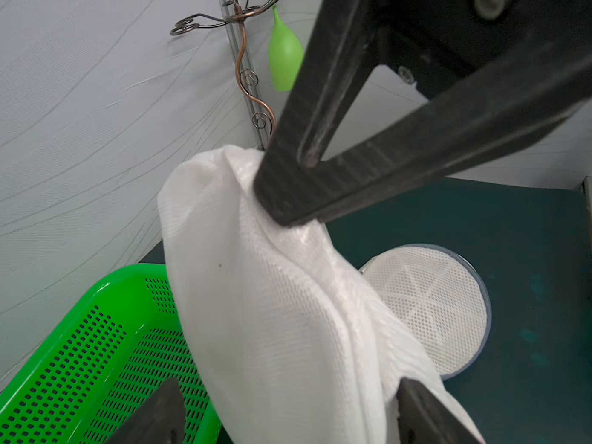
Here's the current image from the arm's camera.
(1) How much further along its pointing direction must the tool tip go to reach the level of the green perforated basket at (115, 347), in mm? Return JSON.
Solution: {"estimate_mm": 249}
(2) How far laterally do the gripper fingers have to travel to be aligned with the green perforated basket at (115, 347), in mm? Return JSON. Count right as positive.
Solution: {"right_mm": -263}
